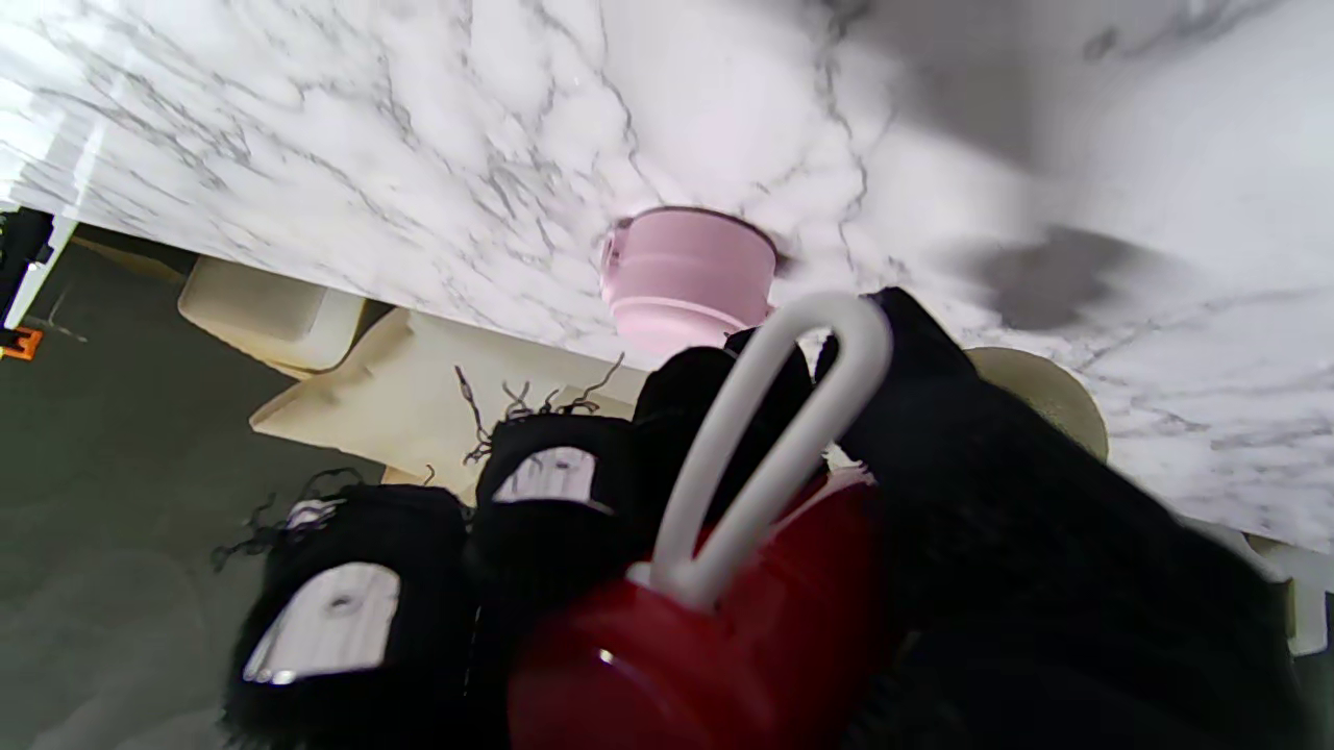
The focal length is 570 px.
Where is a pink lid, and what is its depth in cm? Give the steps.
Pixel: (688, 276)
Opposite edges: (604, 300), (777, 250)
Apparent span = √((777 - 604)² + (300 - 250)²) = 180 px
True span ≈ 7.2 cm
Distance = focal length × true span / apparent span = 570 × 7.2 / 180 = 22.8 cm
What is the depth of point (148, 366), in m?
0.48
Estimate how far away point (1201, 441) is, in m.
0.34
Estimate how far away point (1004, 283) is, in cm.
21.8
